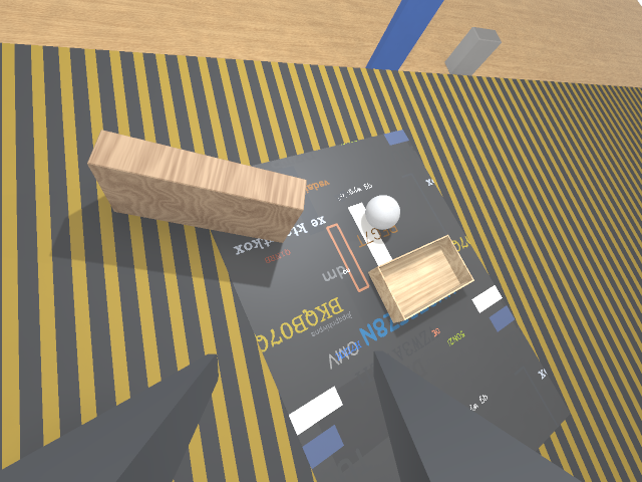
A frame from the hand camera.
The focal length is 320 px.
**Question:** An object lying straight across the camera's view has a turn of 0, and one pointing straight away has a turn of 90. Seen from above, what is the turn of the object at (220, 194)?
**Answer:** 4 deg

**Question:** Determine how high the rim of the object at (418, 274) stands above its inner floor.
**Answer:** 0.9 inches

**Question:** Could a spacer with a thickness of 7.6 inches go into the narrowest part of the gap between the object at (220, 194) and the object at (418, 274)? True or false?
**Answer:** false

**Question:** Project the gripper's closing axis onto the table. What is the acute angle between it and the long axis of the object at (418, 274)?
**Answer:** 26 deg

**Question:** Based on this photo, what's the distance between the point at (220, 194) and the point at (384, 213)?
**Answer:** 7.6 inches

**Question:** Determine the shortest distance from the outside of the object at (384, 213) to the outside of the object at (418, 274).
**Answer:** 1.5 inches

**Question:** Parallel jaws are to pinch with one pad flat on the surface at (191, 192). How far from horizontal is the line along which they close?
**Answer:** 0 deg

